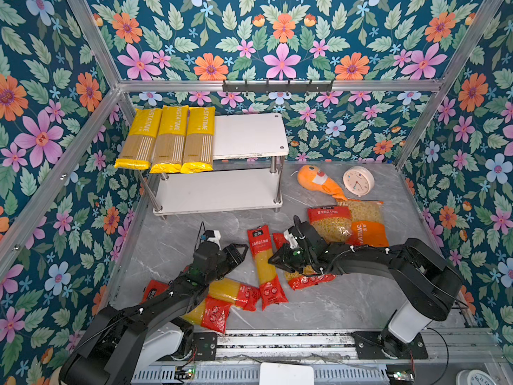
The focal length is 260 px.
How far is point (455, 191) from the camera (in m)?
0.924
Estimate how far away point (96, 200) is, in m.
0.883
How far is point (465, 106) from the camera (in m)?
0.865
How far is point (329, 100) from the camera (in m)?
1.019
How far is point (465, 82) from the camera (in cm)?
86.4
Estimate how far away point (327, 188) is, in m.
1.070
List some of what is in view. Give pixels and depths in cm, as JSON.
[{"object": "orange fish plush toy", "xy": [309, 177], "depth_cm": 106.4}, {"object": "pink round alarm clock", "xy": [358, 181], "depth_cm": 106.4}, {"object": "black hook rail", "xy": [325, 88], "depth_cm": 93.6}]
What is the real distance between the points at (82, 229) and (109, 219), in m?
0.141
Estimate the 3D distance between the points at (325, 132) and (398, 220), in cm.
47.5
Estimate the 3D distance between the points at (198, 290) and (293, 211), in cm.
53.5
